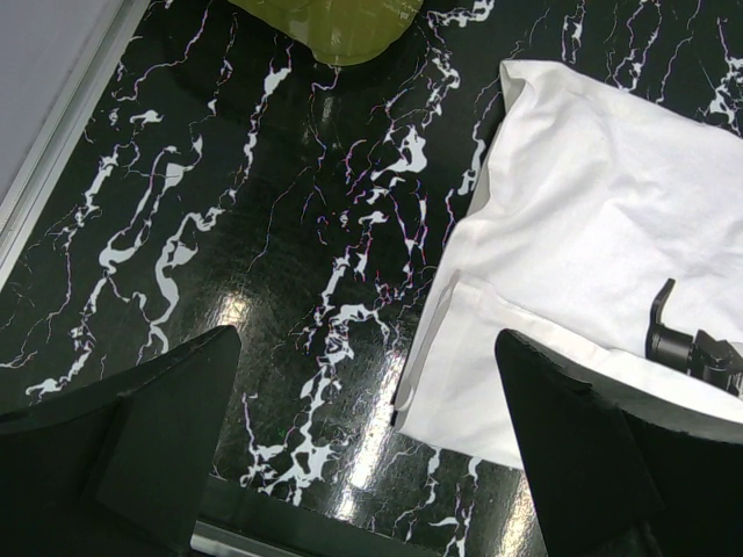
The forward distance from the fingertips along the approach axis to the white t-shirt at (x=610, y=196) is 0.230 m.
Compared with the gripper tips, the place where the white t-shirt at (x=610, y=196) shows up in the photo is higher.
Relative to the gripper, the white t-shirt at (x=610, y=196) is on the right.
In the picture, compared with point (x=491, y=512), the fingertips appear higher.
